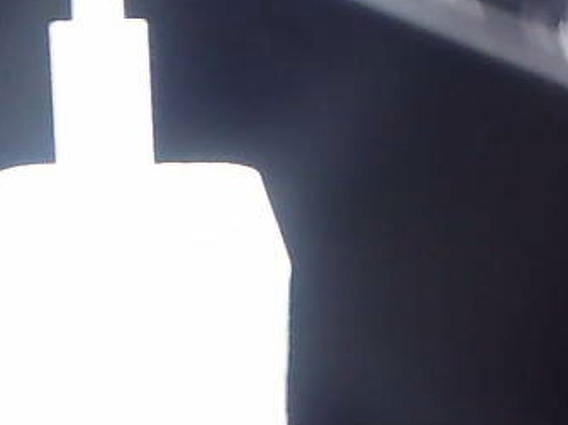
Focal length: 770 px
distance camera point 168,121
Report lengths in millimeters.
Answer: Point 168,121 sits about 392 millimeters away.
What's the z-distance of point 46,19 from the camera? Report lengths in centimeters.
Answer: Its depth is about 37.4 centimeters.
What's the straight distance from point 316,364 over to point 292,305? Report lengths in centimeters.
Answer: The distance is about 4.2 centimeters.
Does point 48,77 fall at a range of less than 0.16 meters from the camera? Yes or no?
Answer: no
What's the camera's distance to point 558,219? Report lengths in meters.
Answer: That's 0.383 meters.
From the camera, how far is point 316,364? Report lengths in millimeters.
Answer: The depth is 455 millimeters.
